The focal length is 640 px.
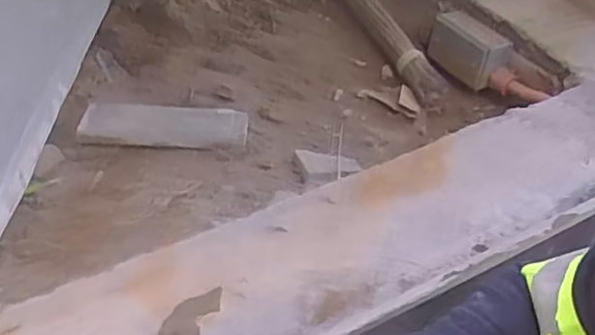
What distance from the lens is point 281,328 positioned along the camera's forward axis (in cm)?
54.3

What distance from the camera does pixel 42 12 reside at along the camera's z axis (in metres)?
0.729

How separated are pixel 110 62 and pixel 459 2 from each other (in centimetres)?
55.1

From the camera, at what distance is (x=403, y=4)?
1.095m

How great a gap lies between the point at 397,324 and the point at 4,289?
0.362 m

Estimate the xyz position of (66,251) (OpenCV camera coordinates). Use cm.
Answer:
(-23.1, 8.4, 63.4)

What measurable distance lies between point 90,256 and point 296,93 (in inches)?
16.82

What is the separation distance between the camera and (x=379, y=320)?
52.7 centimetres

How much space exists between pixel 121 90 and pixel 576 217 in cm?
61.5

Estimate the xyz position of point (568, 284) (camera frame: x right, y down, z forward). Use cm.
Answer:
(16.0, 6.9, 37.4)

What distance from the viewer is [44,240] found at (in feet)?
2.153

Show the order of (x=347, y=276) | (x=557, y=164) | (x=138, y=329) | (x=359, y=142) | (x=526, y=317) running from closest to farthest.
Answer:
(x=526, y=317), (x=138, y=329), (x=347, y=276), (x=557, y=164), (x=359, y=142)

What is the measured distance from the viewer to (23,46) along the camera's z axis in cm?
66.8

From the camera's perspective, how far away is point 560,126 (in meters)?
0.782

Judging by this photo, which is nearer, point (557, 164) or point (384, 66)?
point (557, 164)

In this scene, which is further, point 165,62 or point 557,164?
point 165,62

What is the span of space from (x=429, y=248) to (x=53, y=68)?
18.06 inches

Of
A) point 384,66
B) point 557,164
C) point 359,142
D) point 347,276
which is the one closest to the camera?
point 347,276

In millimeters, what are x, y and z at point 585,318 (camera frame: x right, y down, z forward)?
(157, 82, 345)

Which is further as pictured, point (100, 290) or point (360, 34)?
point (360, 34)

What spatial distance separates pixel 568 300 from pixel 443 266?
24.3 centimetres

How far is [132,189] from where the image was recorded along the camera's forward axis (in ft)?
2.418

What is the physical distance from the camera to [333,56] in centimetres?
101.5
